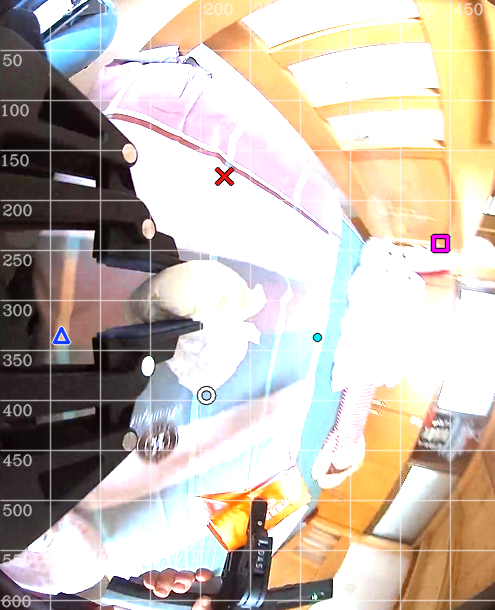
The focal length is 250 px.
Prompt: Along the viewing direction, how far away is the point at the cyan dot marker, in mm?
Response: 693 millimeters

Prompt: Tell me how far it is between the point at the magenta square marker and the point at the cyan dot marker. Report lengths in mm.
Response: 650 millimeters

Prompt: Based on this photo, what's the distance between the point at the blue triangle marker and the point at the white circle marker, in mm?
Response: 252 millimeters

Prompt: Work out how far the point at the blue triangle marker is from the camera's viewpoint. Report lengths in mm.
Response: 215 millimeters

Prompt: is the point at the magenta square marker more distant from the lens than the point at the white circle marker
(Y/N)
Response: Y

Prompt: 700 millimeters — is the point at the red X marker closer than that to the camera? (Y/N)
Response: Y

